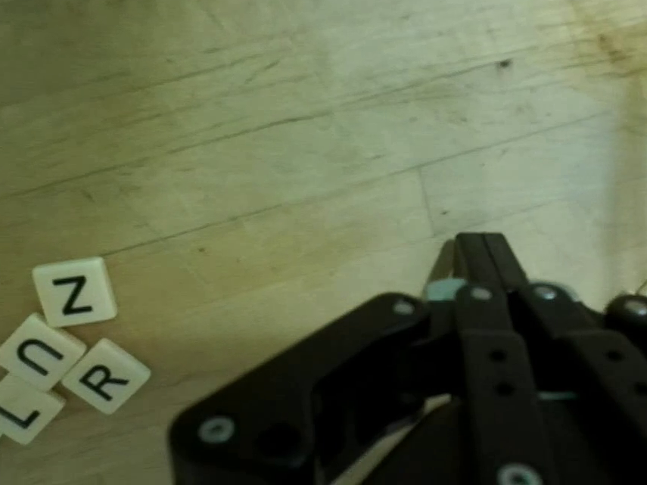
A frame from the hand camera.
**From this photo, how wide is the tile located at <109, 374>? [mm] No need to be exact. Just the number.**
18

